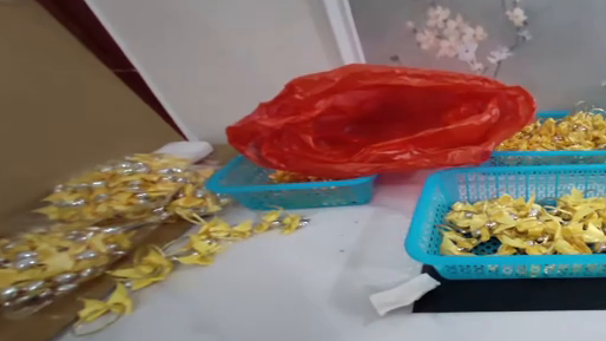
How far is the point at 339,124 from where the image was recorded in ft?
2.15

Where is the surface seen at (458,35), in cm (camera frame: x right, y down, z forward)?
(21.7, -27.4, 56.5)

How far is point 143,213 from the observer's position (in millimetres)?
589

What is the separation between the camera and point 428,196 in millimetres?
397

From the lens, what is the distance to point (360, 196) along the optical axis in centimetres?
51.5

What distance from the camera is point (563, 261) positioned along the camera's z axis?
10.56 inches

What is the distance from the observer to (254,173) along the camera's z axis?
0.63 meters

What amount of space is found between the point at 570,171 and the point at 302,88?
0.35 meters

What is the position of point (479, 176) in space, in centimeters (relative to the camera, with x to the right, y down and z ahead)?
(19.9, 0.4, 43.2)

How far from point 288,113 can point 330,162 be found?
117 millimetres

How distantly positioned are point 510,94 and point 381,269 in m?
0.33

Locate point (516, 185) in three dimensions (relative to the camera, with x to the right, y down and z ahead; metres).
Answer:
(0.240, 0.016, 0.410)

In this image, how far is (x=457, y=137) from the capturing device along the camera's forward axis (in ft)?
1.44

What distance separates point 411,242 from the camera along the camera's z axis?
0.33 meters

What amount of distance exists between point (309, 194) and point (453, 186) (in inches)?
7.39

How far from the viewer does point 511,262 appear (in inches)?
11.35
